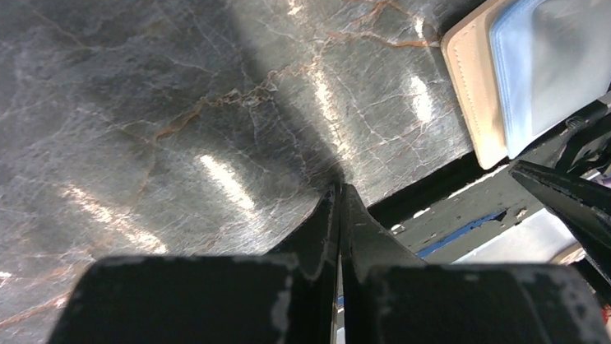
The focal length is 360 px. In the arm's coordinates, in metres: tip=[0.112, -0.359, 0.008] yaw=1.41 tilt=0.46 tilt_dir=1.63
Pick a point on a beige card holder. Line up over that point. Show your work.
Beige card holder: at (466, 52)
Where the gripper would land: (338, 188)
Offset right in the picture ~ 0.044 m
Offset up in the picture ~ 0.057 m
Picture right, in the arm's axes = (cos(yaw), sin(yaw)) = (cos(1.41), sin(1.41)) = (0.160, 0.987)
Picture up, in the arm's axes = (-sin(yaw), cos(yaw)) = (-0.987, 0.160)
Move = offset right * picture right + offset up * picture up = 0.044 * (0.160, 0.987) + 0.057 * (-0.987, 0.160) = (-0.049, 0.053) m
Goal = tip + move = (0.112, -0.359) + (-0.049, 0.053) = (0.063, -0.306) m
Distance to move = sqrt((-0.049)**2 + 0.053**2) = 0.072 m
Lined up already (within 0.02 m)? 0.072 >= 0.02, so no
